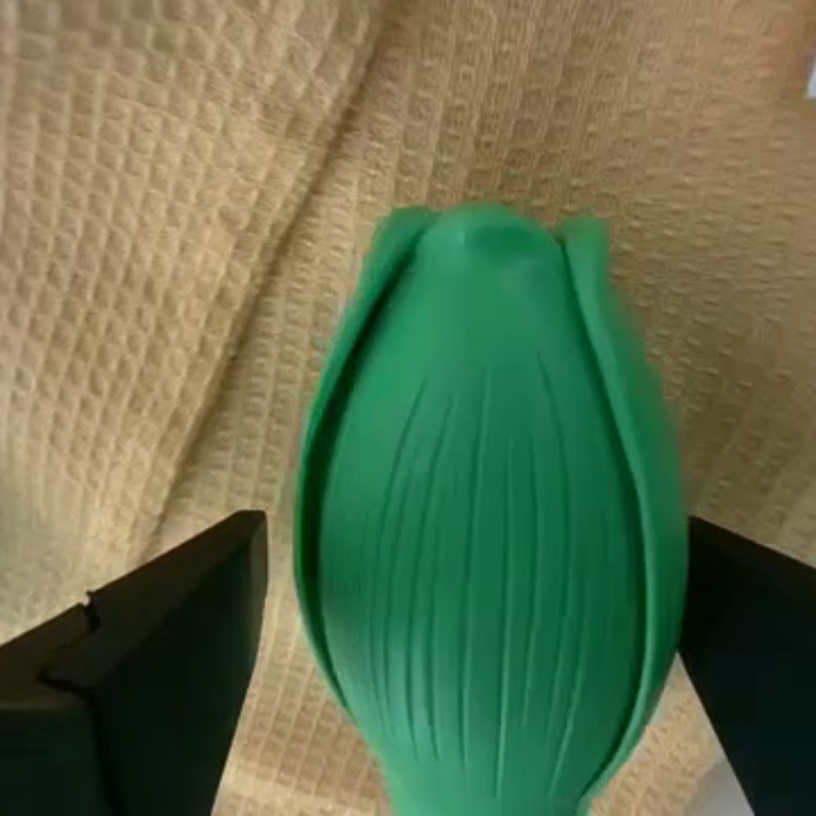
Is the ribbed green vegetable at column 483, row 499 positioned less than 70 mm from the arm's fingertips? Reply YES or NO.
YES
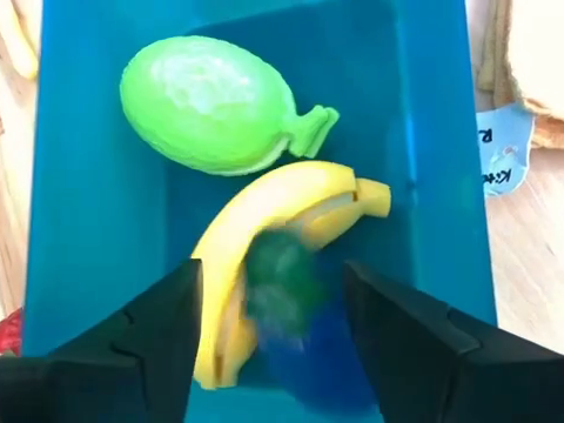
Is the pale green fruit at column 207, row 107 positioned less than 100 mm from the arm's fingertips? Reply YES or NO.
YES
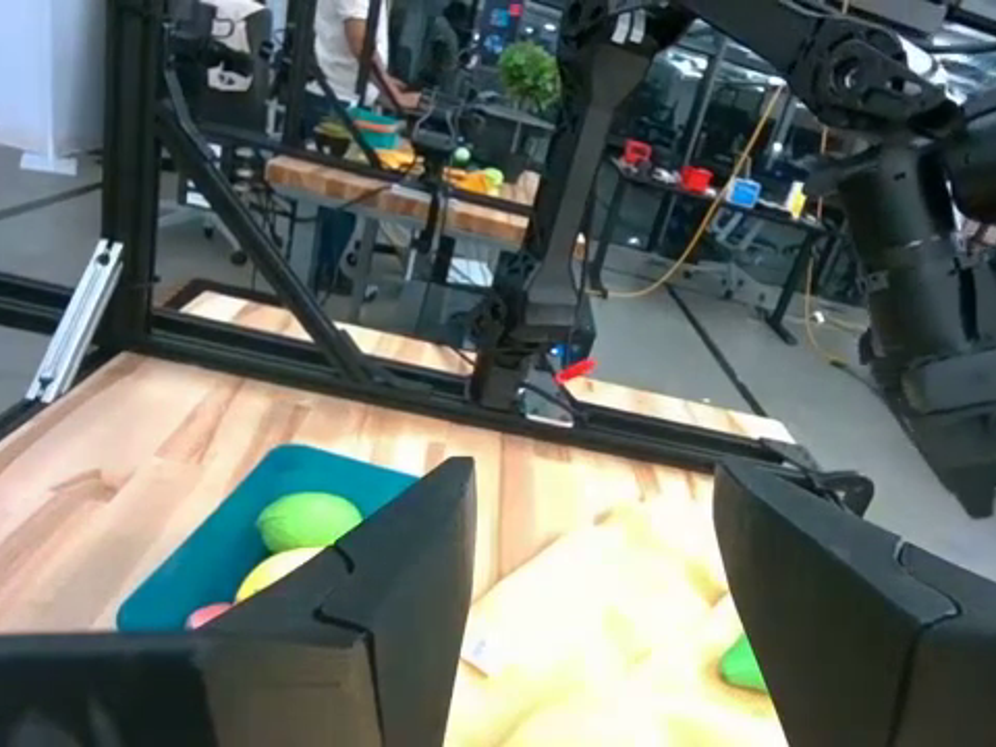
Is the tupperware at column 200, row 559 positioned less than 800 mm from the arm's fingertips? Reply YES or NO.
YES
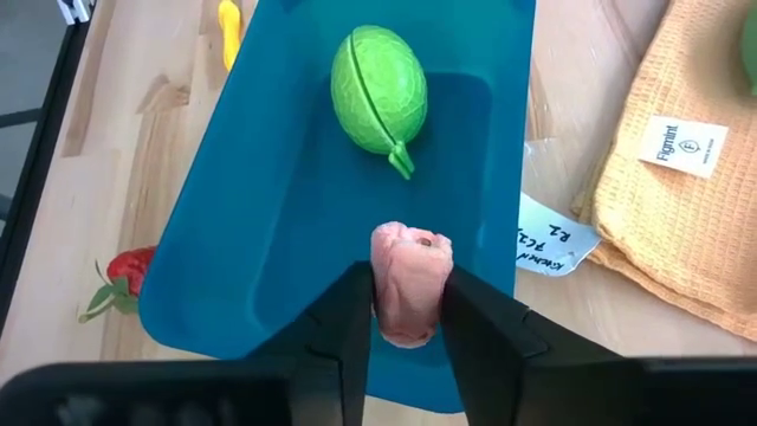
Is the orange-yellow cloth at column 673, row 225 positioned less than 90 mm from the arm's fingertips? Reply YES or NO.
NO
